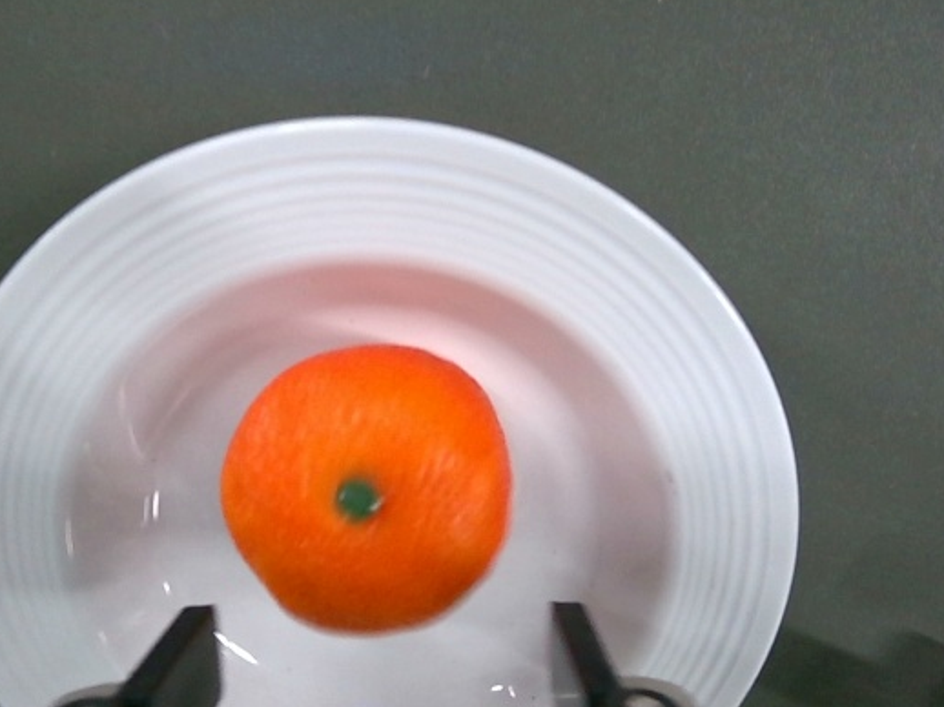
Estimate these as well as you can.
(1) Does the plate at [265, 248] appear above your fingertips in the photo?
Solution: Yes.
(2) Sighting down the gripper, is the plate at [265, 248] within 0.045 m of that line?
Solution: No.
